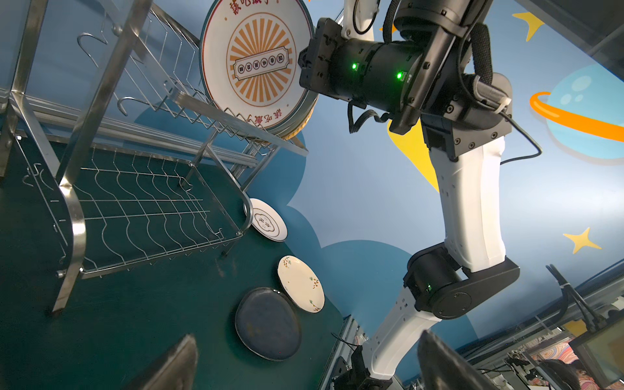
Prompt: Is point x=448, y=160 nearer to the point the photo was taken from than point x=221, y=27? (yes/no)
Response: yes

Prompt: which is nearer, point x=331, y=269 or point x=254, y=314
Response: point x=254, y=314

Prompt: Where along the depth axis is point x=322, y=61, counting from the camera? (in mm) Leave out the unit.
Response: 237

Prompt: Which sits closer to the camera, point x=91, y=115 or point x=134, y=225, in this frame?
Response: point x=91, y=115

